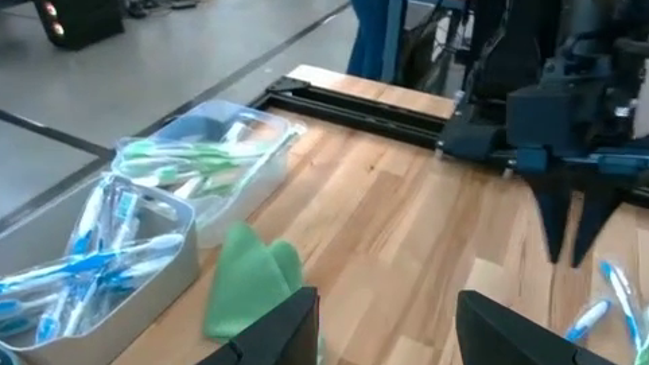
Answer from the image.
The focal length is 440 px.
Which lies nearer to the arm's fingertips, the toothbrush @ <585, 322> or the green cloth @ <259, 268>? the green cloth
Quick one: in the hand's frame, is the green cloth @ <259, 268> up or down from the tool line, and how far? down by 5.2 inches
